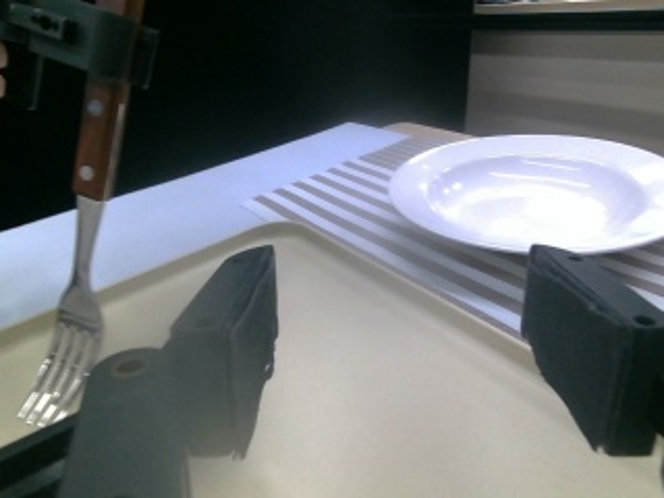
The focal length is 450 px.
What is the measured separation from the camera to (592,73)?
1.319 meters

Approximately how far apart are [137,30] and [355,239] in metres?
0.214

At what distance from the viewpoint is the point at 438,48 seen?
3.893ft

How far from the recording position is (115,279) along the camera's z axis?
0.349 metres

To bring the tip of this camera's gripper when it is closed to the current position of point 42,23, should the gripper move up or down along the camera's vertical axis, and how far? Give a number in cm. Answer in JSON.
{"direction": "up", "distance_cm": 9.1}

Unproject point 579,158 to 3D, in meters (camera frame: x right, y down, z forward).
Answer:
(0.209, -0.076, 0.366)

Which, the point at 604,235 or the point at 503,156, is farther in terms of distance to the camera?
the point at 503,156

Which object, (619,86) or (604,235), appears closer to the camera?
(604,235)

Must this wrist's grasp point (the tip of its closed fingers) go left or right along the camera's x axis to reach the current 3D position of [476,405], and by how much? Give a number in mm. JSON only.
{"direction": "right", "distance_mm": 50}

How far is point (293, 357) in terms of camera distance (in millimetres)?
245

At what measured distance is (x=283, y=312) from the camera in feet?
0.922

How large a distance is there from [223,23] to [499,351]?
0.769m

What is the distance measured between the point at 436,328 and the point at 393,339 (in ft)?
0.083

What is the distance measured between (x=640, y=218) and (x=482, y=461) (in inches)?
7.77

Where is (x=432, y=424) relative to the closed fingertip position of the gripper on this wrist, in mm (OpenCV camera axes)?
(29, 71, 84)

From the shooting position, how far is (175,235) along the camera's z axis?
1.320 ft

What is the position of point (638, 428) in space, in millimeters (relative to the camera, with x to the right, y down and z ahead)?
(46, 27, 65)

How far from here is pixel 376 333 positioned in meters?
0.252

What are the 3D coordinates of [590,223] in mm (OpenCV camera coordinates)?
(188, -19, 315)

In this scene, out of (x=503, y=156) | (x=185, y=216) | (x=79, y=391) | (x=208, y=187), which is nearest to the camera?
(x=79, y=391)

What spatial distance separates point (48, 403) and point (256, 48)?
0.752 meters

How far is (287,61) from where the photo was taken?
89.3 centimetres

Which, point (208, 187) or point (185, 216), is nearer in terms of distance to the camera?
point (185, 216)

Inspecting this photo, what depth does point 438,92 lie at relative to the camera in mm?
1239

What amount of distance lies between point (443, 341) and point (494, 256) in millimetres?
95

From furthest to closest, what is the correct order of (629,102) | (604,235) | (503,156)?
(629,102) > (503,156) > (604,235)

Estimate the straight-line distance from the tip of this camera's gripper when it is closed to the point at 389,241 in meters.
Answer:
0.233
